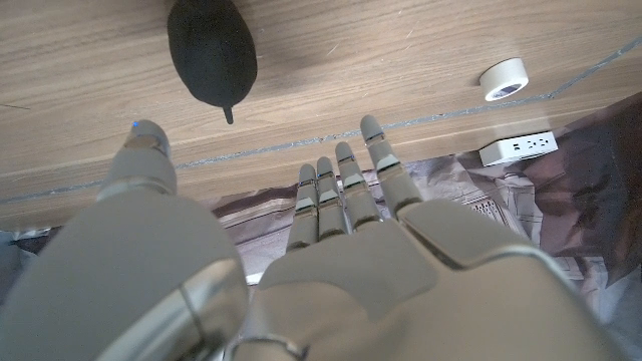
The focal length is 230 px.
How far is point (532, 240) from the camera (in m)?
0.56
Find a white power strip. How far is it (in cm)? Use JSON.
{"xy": [516, 147], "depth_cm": 55.0}
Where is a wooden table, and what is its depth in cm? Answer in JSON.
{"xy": [401, 60], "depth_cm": 22.4}
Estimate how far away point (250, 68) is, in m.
0.15
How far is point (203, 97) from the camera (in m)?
0.16
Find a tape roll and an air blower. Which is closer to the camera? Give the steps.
Tape roll: pixel (504, 79), depth ≈ 25.2 cm
Air blower: pixel (212, 55), depth ≈ 12.9 cm
Compare the depths: 12.9 < 25.2
Closer to the camera: air blower
